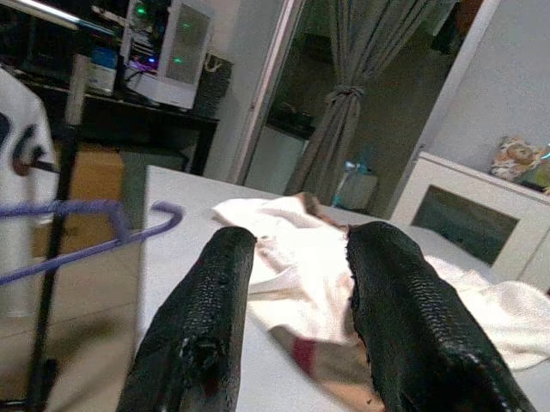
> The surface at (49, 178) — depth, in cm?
About 73 centimetres from the camera.
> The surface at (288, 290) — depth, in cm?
About 35 centimetres from the camera.
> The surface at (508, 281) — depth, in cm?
About 55 centimetres from the camera.
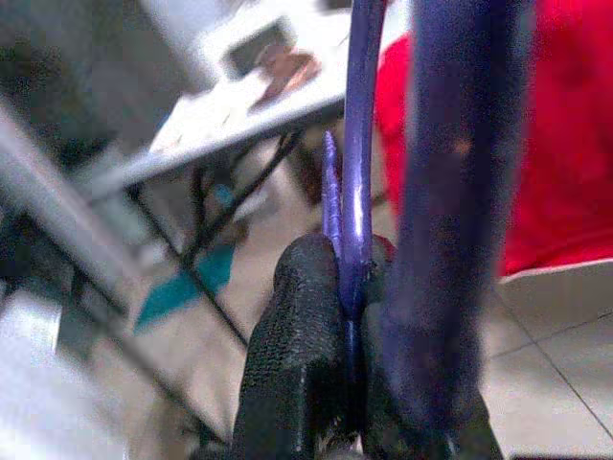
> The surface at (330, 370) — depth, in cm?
About 6 centimetres from the camera.
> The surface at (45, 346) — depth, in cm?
About 78 centimetres from the camera.
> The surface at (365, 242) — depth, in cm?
About 7 centimetres from the camera.
